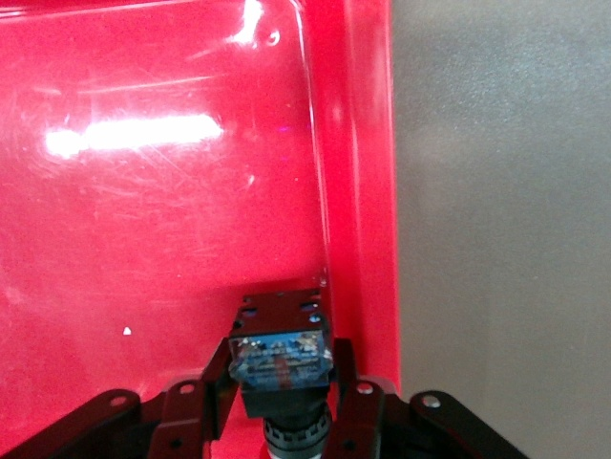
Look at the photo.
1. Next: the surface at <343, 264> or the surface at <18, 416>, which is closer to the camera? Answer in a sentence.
The surface at <343, 264> is nearer.
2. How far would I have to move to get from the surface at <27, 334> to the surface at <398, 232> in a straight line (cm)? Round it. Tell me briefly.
Close to 18 cm.
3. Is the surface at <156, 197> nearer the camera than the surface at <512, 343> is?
yes
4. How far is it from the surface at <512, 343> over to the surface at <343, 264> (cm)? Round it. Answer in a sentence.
It comes to 10 cm.
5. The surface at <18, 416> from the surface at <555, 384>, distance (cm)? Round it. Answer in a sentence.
That's roughly 27 cm.
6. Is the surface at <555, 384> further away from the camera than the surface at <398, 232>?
yes
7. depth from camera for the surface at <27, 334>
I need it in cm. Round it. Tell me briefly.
17 cm, roughly.
